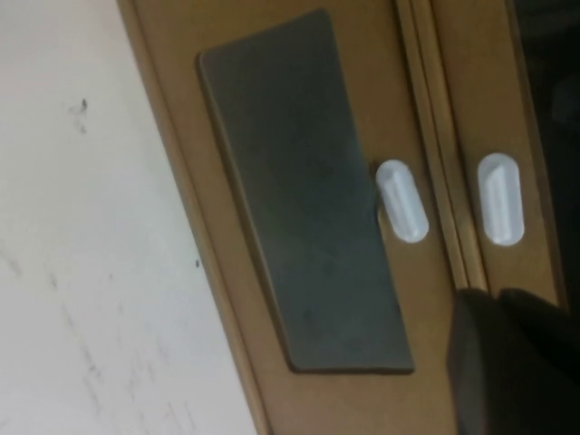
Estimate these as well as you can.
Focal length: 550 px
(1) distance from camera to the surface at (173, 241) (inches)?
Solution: 11.9 inches
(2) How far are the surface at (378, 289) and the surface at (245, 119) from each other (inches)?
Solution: 4.2 inches
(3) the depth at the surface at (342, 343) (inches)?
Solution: 11.4 inches
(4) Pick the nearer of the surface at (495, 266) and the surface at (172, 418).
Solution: The surface at (495, 266)
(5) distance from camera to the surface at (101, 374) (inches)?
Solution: 10.0 inches
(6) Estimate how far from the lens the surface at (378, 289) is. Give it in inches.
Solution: 10.6 inches
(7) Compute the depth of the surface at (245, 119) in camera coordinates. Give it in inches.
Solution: 10.7 inches
